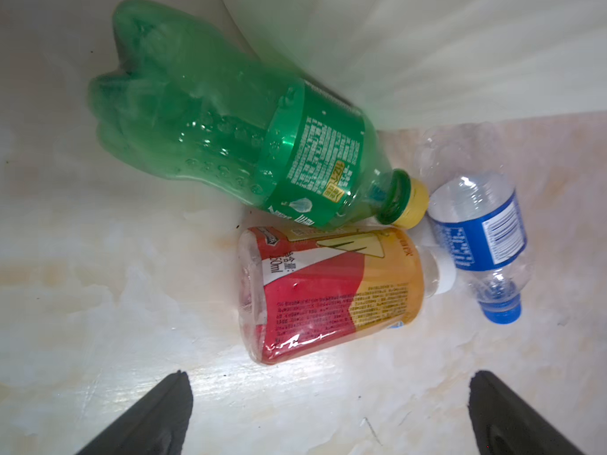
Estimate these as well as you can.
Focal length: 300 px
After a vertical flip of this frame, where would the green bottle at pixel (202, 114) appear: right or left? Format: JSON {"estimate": "left"}
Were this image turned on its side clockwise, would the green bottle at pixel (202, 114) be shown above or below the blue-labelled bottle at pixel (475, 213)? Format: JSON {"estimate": "above"}
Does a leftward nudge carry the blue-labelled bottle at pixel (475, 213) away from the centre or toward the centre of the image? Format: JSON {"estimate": "toward the centre"}
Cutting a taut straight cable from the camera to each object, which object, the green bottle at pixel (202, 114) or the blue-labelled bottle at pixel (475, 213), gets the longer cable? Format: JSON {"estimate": "the blue-labelled bottle"}
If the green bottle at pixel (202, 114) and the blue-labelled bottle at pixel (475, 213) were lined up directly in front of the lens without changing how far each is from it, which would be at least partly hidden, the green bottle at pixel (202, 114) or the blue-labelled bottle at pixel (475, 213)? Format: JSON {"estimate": "the blue-labelled bottle"}
